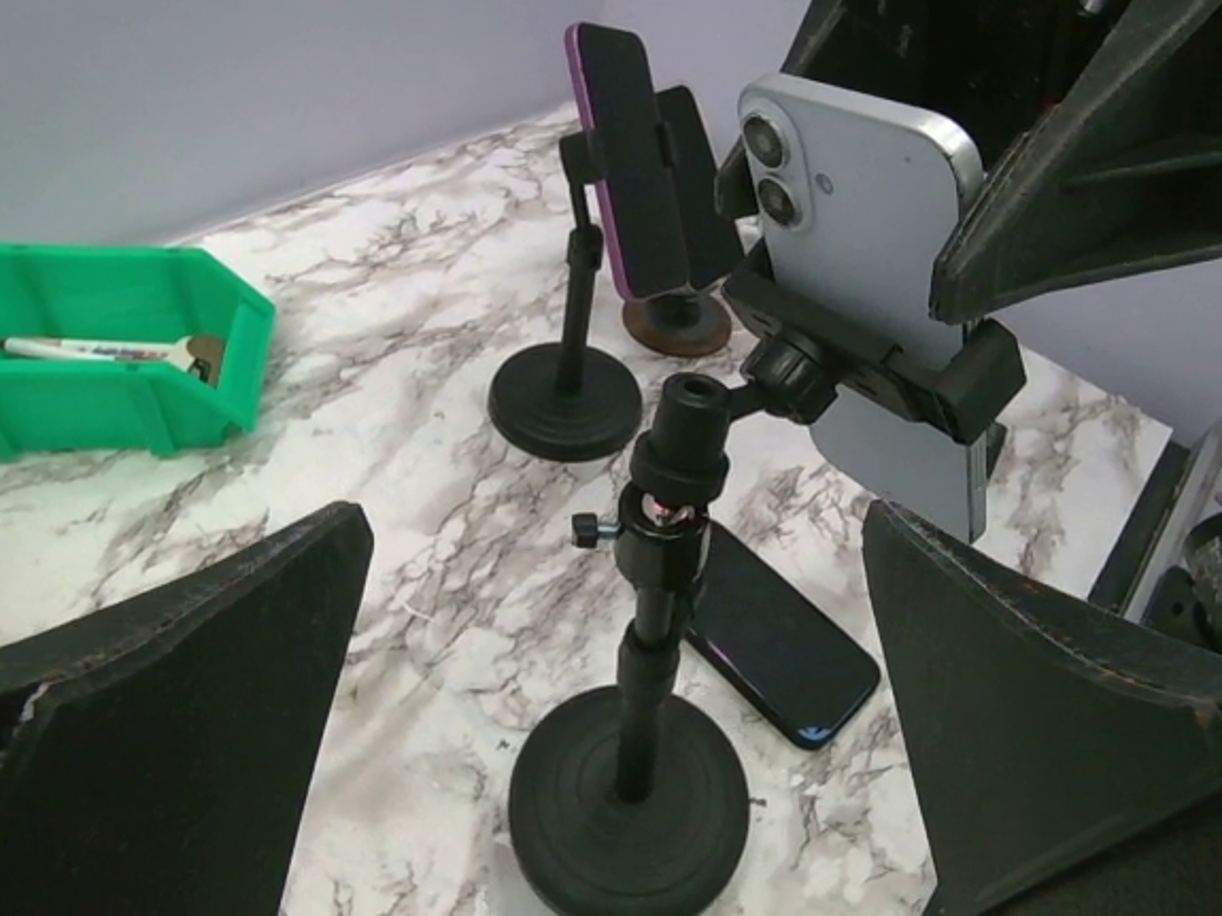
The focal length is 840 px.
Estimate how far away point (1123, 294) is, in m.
0.727
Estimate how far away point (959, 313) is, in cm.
17.5
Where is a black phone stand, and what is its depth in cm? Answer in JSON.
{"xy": [564, 404], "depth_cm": 59.4}
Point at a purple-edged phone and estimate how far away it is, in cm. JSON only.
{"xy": [611, 71], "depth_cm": 44.3}
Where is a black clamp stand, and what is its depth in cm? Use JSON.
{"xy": [630, 798], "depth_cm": 39.7}
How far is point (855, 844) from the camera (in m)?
0.428
